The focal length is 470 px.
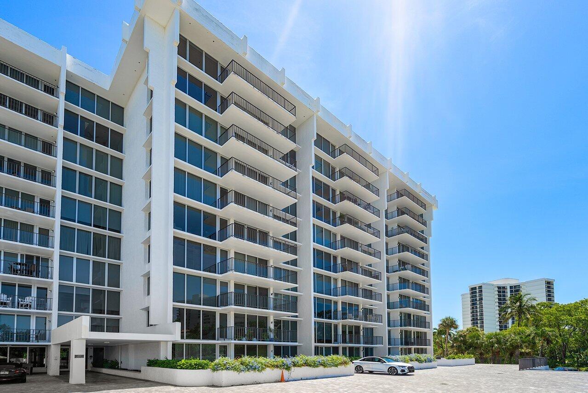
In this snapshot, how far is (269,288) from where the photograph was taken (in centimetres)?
3669

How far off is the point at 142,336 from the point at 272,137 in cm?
1879

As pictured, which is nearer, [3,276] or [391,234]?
[3,276]

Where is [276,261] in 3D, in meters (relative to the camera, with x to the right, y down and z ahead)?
(-1.37, 5.22, 37.72)

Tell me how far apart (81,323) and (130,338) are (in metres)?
2.97

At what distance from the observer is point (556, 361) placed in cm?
5566

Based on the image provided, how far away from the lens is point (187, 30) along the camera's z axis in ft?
108

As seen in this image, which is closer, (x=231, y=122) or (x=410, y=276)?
(x=231, y=122)

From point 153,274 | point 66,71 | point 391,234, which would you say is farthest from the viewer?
point 391,234

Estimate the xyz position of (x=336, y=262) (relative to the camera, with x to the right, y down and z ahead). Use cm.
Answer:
(420, 656, 4641)

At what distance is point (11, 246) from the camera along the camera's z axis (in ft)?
100.0

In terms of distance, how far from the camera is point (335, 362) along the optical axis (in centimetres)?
3247

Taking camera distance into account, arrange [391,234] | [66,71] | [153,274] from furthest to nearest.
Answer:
[391,234] > [66,71] > [153,274]

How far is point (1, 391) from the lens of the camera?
2022 cm

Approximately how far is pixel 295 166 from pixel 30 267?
2264 centimetres

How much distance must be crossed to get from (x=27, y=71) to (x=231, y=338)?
2426cm

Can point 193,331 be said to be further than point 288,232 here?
No

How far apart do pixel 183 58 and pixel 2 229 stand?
1654 centimetres

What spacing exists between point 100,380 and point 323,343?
20.9m

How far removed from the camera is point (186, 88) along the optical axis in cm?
3328

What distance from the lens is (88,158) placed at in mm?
36188

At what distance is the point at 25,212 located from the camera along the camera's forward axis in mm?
30797

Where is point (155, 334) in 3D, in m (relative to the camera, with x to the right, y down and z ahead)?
(-7.99, 7.92, 26.86)
